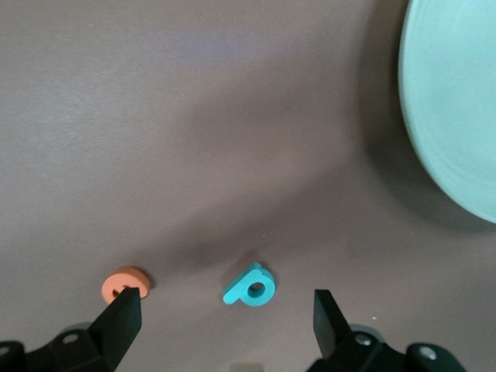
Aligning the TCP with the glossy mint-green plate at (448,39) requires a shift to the right.
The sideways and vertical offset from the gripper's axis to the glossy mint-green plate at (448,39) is 119 mm to the right and 140 mm up.
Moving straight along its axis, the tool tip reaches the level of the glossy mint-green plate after 13 mm.
